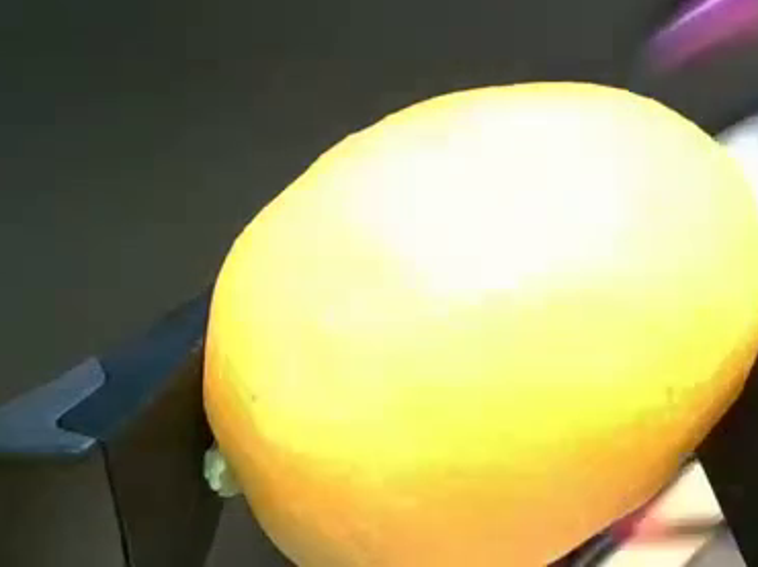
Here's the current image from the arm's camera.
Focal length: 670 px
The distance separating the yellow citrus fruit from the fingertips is 1.8 inches.
